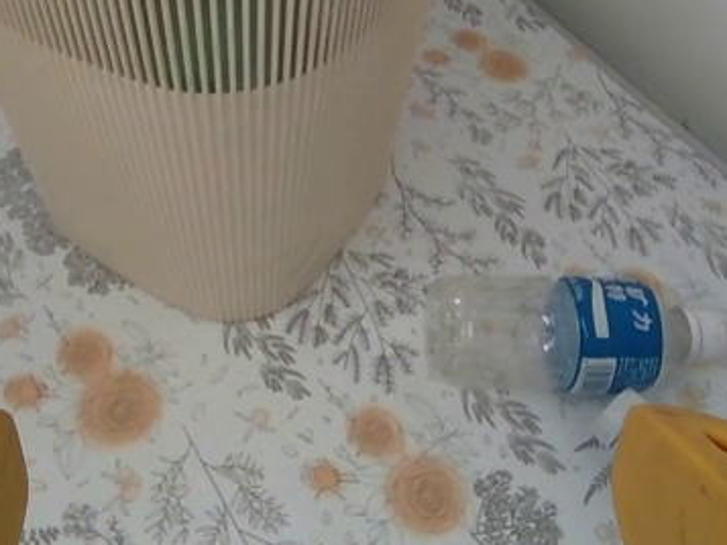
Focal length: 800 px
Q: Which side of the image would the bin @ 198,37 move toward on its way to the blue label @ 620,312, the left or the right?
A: right
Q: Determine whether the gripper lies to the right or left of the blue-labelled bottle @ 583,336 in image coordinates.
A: left
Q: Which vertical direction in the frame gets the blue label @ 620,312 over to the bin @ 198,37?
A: up
